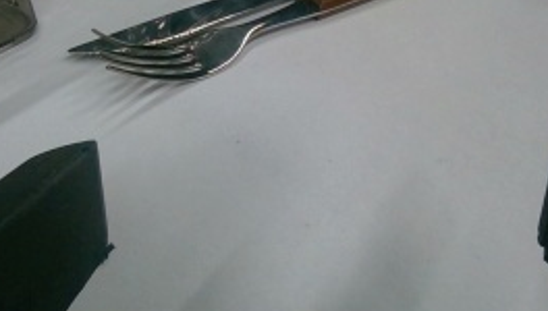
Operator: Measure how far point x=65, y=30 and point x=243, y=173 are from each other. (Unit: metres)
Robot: 0.101
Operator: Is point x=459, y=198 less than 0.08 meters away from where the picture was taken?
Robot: No
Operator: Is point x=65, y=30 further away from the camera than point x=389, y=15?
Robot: No
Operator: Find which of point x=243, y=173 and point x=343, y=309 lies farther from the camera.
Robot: point x=243, y=173
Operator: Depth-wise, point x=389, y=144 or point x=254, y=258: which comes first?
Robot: point x=254, y=258
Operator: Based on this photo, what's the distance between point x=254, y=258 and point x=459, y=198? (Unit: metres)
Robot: 0.077
